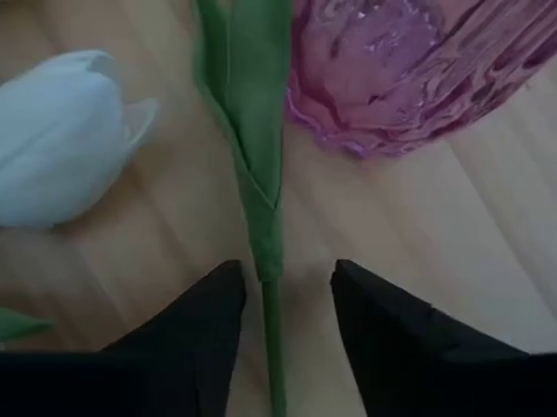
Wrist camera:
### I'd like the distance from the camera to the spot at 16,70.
The camera is 97 millimeters from the spot at 16,70.

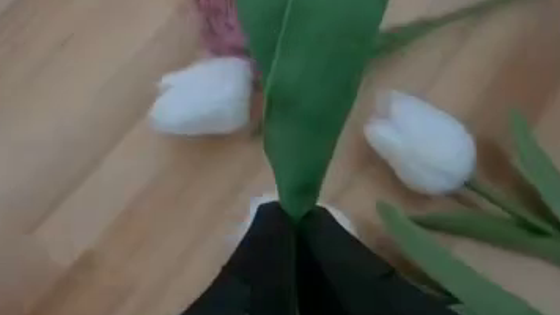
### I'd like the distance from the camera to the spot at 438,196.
The camera is 222 millimeters from the spot at 438,196.

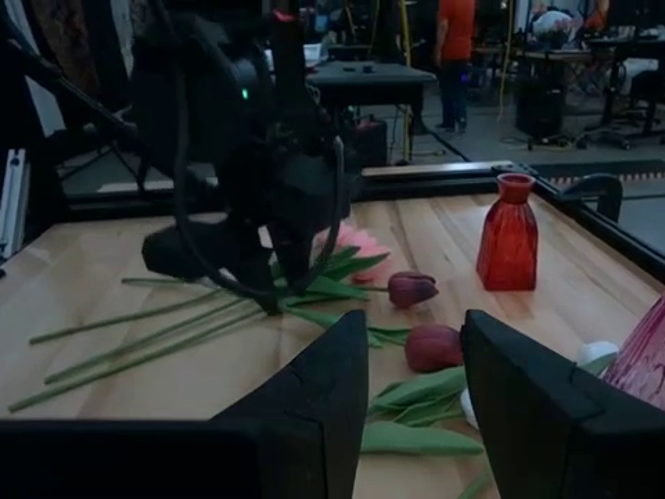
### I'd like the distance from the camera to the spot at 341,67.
The camera is 1188 millimeters from the spot at 341,67.

